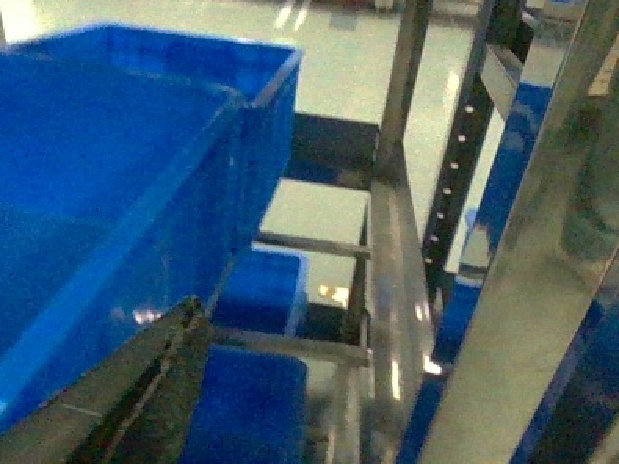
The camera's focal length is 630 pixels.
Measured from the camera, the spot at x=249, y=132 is 585 mm away.
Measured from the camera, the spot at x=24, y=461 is 65 mm away.
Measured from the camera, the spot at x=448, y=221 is 906 mm away.
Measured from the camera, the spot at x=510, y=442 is 241 mm away.
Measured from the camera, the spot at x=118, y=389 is 76 mm away.
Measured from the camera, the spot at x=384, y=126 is 953 mm away.
